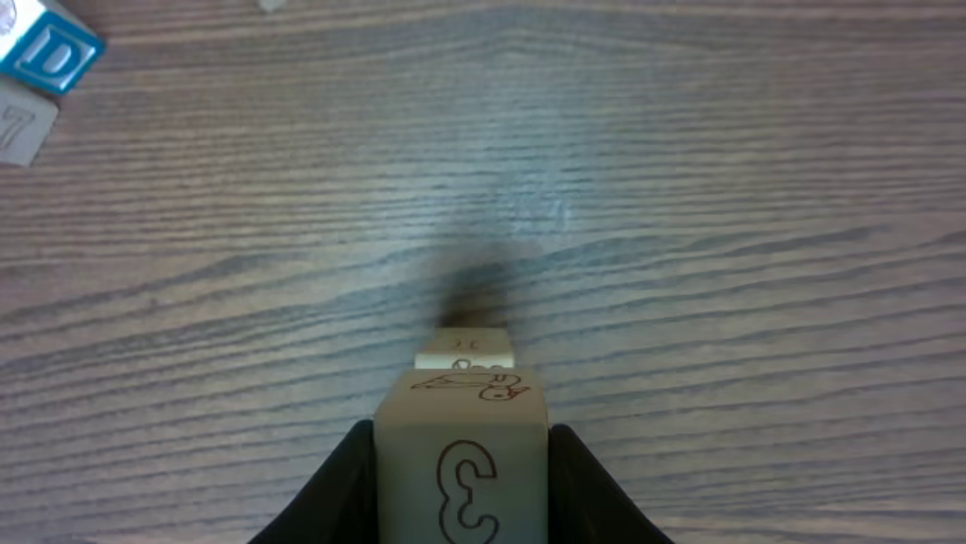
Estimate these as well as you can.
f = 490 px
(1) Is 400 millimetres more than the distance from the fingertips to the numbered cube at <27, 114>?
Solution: yes
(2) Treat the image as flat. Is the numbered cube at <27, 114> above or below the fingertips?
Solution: The numbered cube at <27, 114> appears above the fingertips in the image.
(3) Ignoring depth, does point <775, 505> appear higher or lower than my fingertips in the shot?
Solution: In the shot, point <775, 505> appears lower than the fingertips.
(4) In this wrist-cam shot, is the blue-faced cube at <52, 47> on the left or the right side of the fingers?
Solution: That's left.
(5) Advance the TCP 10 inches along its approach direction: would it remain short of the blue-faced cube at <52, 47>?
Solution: no
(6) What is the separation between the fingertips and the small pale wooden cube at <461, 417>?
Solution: That's about 2 centimetres.
